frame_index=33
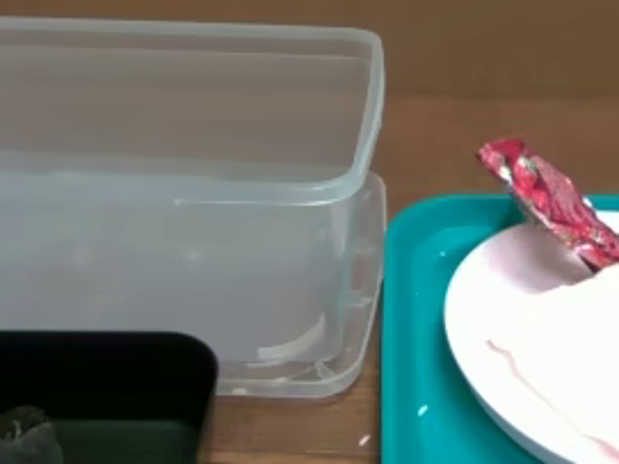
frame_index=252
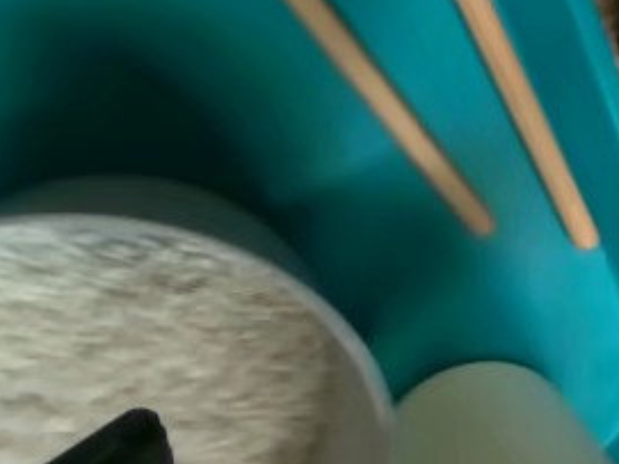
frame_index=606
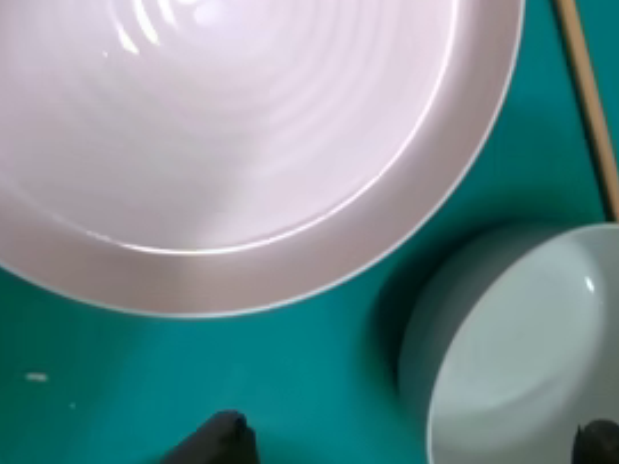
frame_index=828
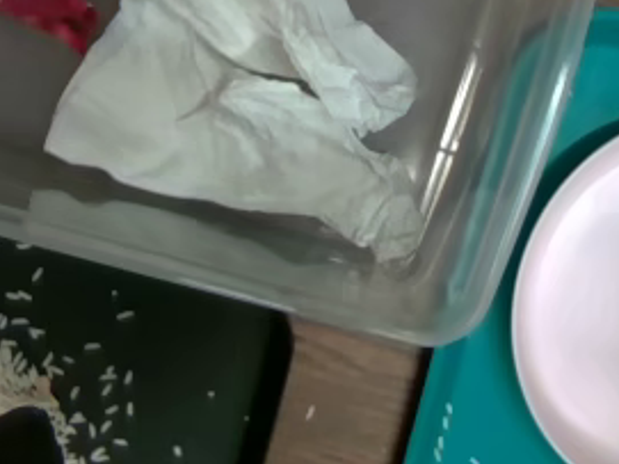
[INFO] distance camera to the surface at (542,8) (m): 0.311
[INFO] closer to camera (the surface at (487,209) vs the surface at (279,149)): surface at (487,209)
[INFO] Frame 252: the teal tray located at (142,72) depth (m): 0.169
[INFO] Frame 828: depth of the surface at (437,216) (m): 0.331
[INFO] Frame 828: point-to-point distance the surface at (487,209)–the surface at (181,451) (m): 0.184
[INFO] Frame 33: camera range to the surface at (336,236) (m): 0.287
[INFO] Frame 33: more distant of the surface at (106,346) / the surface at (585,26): surface at (585,26)
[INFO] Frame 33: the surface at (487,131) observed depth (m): 0.547
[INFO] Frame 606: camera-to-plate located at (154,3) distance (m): 0.212
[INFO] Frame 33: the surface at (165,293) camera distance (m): 0.310
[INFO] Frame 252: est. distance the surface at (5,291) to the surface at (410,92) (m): 0.102
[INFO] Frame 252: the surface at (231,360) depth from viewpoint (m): 0.193
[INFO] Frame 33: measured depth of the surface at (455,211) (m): 0.433
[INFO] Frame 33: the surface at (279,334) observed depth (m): 0.320
